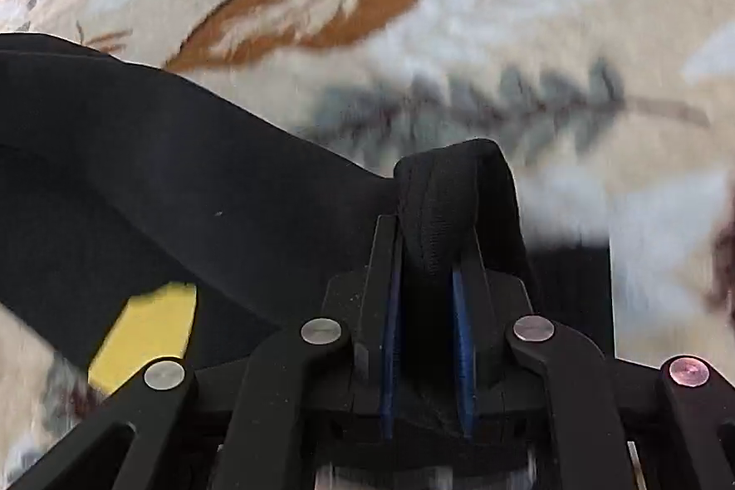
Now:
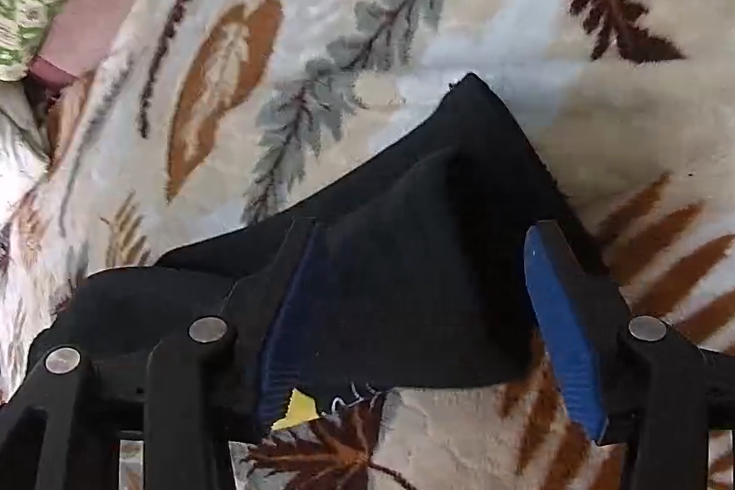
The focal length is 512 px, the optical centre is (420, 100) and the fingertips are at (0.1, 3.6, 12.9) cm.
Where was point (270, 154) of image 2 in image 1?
[311, 130]
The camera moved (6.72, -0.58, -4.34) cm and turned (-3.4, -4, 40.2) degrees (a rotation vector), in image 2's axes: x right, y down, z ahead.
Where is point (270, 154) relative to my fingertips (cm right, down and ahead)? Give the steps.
In image 1: (311, 130)
Lens distortion: small
Corrected for the turn = (311, 130) rotated by (3.4, 4, -40.2) degrees = (380, 152)
Shift in x = 380 − 270 = 110 px
Pixels from centre = 380 − 420 = -40 px
Depth = (focal length × move right − pixels from centre × move ahead) / shift = (512 × 6.72 − (-40) × (-4.34)) / 110 = (3440.64 − 173.6) / 110 = 3267.04 / 110 = 29.7 cm
Right of the camera ≈ -9.0 cm
Down from the camera ≈ 3.2 cm
Offset = (right, down, depth) − fingertips = (-9.0, 3.2, 29.7) − (0.1, 3.6, 12.9) = (-9.1, -0.4, 16.8) cm
Between the fingers? no
